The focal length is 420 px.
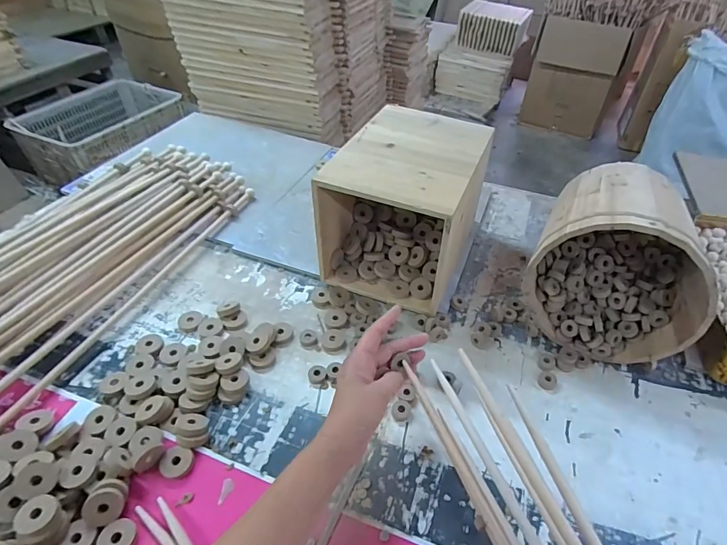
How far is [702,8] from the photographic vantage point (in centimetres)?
172.8

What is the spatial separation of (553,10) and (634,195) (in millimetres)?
1941

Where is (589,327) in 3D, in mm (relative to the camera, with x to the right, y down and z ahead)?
(329, 81, 587)

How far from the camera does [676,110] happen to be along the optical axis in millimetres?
1689

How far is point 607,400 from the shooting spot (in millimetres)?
550

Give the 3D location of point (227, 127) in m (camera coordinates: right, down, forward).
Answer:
(-0.314, -0.339, 1.024)

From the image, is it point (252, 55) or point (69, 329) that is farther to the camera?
point (252, 55)

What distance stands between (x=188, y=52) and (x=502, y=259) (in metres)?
0.935

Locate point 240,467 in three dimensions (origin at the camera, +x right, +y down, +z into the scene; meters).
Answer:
(-0.141, 0.226, 0.507)

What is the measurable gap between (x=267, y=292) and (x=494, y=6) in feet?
7.422

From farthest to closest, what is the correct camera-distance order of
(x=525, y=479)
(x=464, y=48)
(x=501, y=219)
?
(x=464, y=48) > (x=501, y=219) > (x=525, y=479)

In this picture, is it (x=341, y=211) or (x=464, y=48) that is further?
(x=464, y=48)

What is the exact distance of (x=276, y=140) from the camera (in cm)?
102.2

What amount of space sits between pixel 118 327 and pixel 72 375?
82 mm

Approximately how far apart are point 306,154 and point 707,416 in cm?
88.2

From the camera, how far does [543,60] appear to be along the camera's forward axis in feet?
6.923

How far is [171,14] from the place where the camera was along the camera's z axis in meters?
1.042

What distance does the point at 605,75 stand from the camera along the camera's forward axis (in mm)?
1998

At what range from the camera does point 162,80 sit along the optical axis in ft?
7.680

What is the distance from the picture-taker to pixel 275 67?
107.6 centimetres

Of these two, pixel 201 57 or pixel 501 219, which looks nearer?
pixel 501 219

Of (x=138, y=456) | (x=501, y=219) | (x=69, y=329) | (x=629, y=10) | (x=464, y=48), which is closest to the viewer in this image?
(x=138, y=456)

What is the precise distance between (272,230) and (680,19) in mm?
2111
